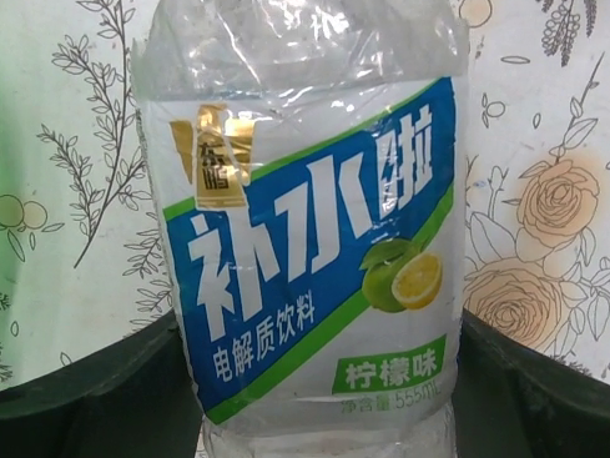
Input: Find the depth of the spot at pixel (261, 189). Round it. Answer in a sentence.
Output: The distance between the camera and the spot at pixel (261, 189) comes out to 0.09 m.
Input: Say the depth of the spot at pixel (206, 171). Round it. Answer in a sentence.
Output: The spot at pixel (206, 171) appears at a camera distance of 0.09 m.
Input: I'd like to know the distance between the spot at pixel (397, 403) and the spot at pixel (165, 427). Round it. Answer in a sentence.
Output: Between the spot at pixel (397, 403) and the spot at pixel (165, 427), the distance is 0.05 m.
Input: Roughly how far is the spot at pixel (86, 117) from the spot at pixel (261, 189) in the actual scene? Round it. Answer in a sentence.
Output: The estimated distance from the spot at pixel (261, 189) to the spot at pixel (86, 117) is 0.08 m.
Input: Depth difference? the spot at pixel (24, 316) vs. the spot at pixel (165, 427). Round it. Answer in a sentence.
Output: From the viewpoint, the spot at pixel (24, 316) is farther than the spot at pixel (165, 427) by approximately 0.06 m.
